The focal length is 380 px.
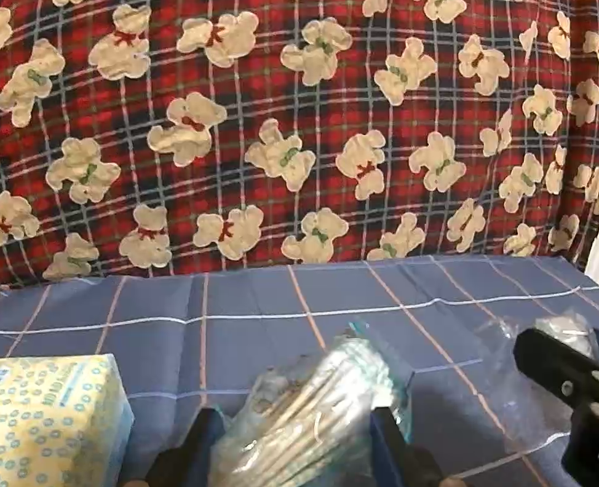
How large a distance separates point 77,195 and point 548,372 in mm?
392

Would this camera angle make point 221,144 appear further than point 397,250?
No

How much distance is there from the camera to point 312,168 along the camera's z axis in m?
0.396

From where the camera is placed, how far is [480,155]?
426 mm

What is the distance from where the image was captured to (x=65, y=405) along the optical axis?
130mm

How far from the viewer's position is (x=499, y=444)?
18.0 centimetres

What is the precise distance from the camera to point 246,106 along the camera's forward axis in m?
0.348

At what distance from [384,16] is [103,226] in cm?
36.8

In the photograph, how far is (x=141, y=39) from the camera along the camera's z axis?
11.42 inches

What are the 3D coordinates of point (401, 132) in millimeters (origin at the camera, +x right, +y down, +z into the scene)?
(113, -129, 402)

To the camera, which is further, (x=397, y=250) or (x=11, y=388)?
(x=397, y=250)

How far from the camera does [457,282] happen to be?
39.5cm

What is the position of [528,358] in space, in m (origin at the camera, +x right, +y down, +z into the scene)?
(0.089, 0.040, 0.121)

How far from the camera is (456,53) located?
0.376 metres

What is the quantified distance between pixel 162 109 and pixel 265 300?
20.7 cm

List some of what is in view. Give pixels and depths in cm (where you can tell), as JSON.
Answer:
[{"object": "clear cotton swab bag", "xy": [306, 431]}, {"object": "yellow dotted tissue pack", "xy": [17, 443], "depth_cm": 10.5}]

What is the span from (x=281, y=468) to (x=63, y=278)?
37.4cm

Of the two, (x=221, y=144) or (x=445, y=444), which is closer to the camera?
(x=445, y=444)
